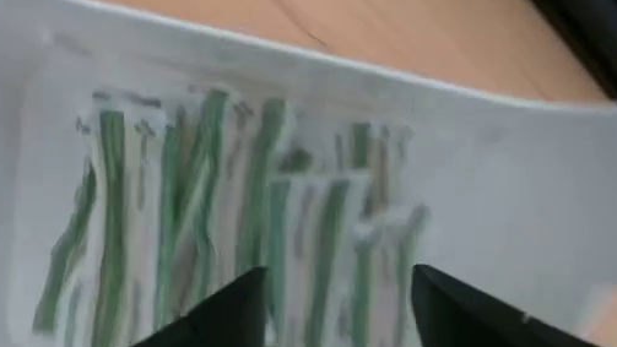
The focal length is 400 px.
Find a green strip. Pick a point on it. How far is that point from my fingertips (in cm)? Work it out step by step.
Where the fingertips would meet: at (338, 280), depth ≈ 10.9 cm
Green strip: at (68, 251), depth ≈ 13.7 cm
Forward = object depth − fingertip depth = 13.7 − 10.9 = 2.8 cm
Right of the fingertips ≈ -9.1 cm
Down from the fingertips ≈ -0.5 cm
Straight-line distance = √(forward² + right² + down²) = √(2.8² + (-9.1)² + (-0.5)²) = 9.5 cm
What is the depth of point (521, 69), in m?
0.138
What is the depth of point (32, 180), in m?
0.136
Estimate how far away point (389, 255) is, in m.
0.148
